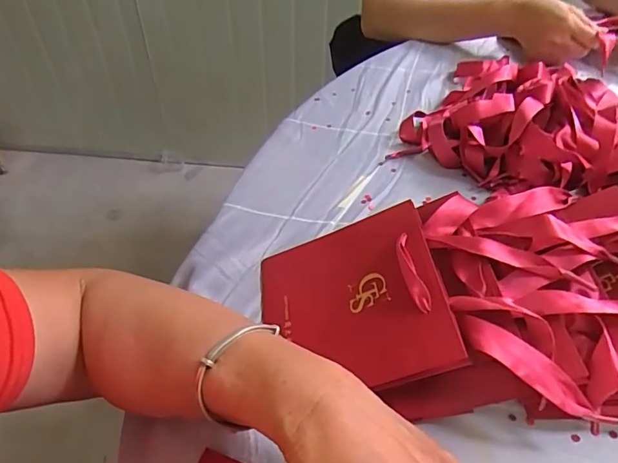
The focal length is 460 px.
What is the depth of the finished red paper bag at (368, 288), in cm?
33.8
